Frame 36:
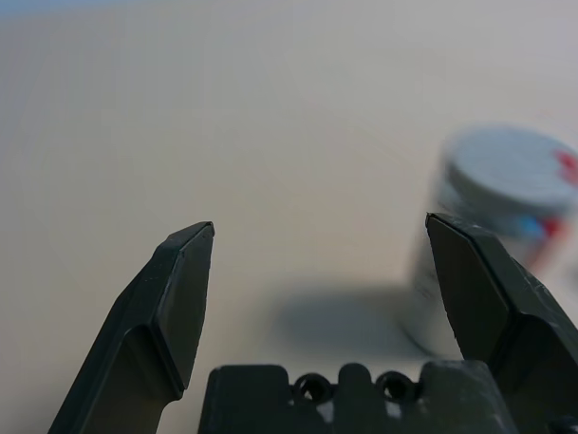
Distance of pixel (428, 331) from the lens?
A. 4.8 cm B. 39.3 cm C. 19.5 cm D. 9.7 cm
C
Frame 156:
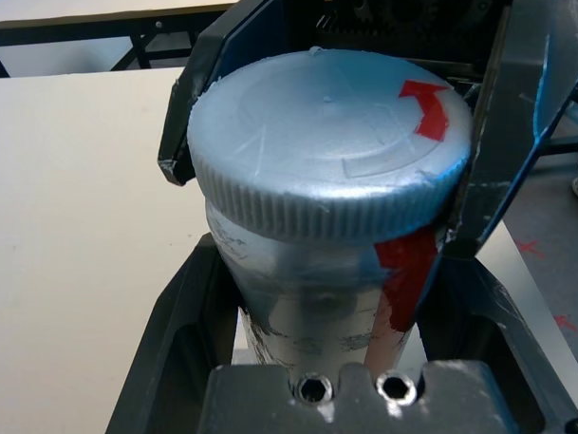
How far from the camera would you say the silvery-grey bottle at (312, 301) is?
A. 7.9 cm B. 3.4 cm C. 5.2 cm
A
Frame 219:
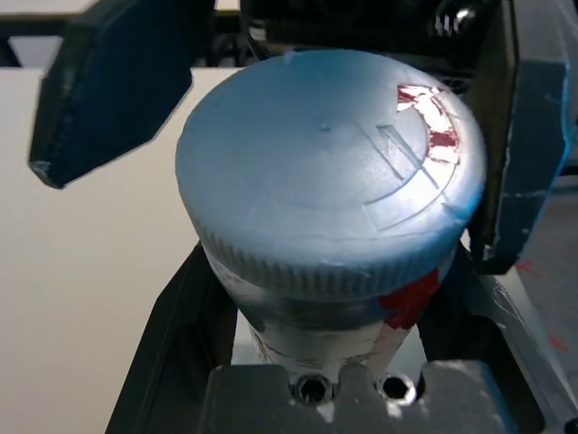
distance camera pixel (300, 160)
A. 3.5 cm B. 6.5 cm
B
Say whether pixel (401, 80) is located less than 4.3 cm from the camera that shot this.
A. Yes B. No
B
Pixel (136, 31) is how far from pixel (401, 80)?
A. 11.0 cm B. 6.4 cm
B
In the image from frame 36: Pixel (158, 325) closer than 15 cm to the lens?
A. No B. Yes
B
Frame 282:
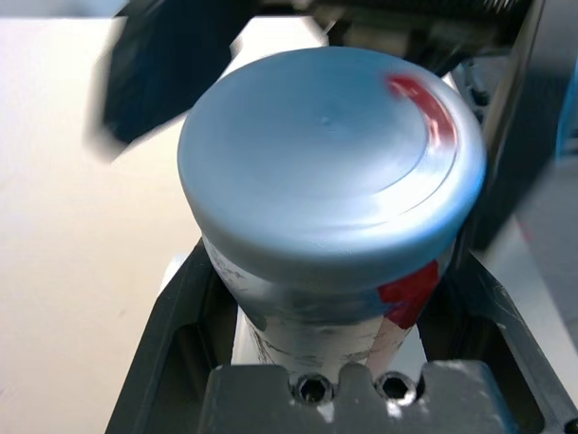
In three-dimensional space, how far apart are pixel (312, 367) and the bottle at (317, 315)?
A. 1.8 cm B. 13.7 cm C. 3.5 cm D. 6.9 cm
C
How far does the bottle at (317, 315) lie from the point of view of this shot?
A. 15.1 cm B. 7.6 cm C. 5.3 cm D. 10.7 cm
B
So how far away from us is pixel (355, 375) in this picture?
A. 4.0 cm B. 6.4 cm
B
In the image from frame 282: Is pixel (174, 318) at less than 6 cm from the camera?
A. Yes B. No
B
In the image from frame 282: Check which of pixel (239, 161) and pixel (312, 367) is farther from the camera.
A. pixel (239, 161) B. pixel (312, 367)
B
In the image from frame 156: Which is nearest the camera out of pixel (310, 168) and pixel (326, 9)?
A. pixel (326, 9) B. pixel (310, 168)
B
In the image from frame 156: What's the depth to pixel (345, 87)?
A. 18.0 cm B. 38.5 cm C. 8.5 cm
C
